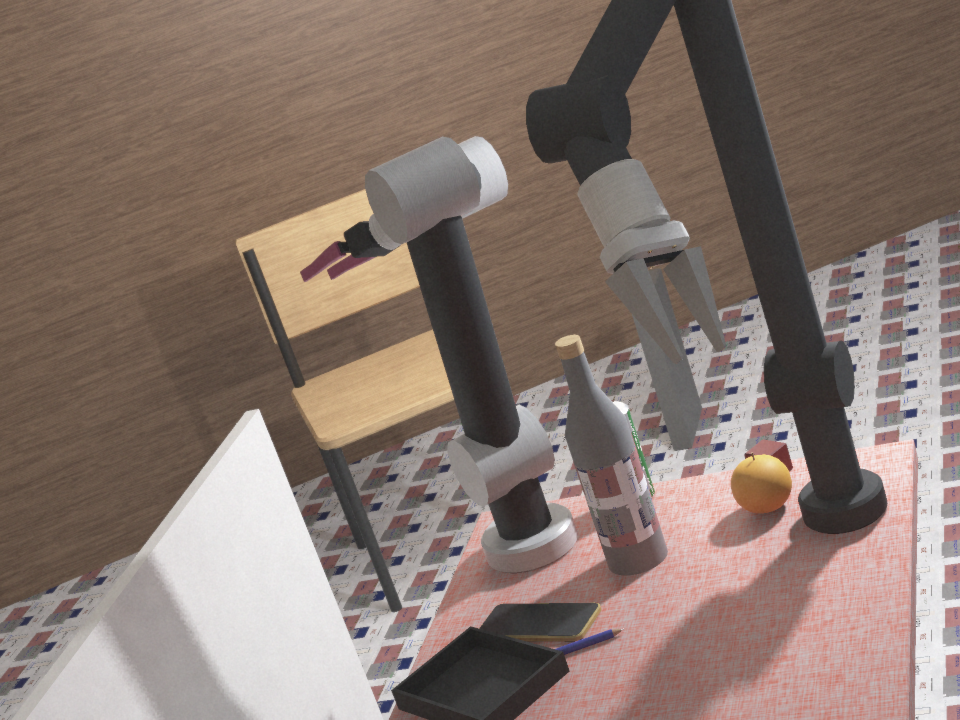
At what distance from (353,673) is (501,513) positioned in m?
0.480

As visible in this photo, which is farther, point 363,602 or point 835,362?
point 363,602

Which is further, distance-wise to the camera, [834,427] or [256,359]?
[256,359]

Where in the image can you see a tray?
(481, 678)

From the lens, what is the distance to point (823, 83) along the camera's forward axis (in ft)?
16.055

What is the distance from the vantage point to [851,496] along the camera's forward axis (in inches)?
79.55

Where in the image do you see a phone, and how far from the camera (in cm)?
(542,621), 203.6 cm

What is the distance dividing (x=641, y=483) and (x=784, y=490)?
7.06 inches

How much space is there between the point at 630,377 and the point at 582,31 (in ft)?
3.122

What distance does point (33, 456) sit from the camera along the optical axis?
15.033 feet

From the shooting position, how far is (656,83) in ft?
15.614

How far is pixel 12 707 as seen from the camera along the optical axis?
413.0 cm

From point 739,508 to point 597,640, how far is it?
29.9 cm

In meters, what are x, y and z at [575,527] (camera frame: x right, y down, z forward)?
(0.122, 0.215, 2.211)

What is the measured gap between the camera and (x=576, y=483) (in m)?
4.273

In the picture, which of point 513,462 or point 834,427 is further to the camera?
point 513,462

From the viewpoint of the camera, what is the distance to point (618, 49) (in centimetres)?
174.9

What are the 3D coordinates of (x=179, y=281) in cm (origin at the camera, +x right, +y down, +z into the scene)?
(-79.3, -20.7, 455.6)

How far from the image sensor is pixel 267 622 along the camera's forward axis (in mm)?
2301
